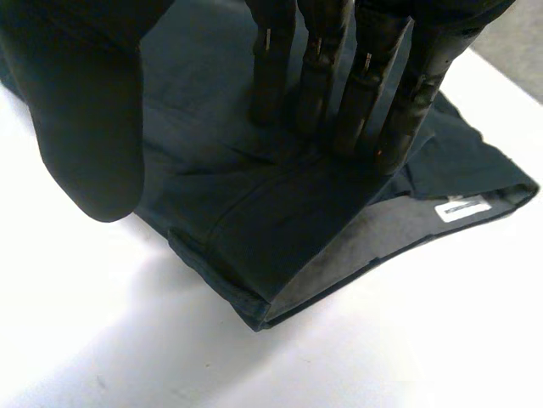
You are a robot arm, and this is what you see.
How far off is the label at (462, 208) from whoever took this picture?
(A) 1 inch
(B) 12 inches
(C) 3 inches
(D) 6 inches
(B)
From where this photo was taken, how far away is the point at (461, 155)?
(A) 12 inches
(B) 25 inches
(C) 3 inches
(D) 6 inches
(A)
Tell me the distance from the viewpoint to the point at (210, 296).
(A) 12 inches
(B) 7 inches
(B)
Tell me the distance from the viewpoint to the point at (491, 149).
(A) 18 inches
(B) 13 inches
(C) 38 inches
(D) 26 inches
(B)
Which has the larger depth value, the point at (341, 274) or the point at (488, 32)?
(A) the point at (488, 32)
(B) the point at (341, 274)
(A)
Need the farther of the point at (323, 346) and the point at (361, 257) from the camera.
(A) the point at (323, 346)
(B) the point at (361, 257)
(B)
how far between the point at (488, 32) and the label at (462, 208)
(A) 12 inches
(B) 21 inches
(B)
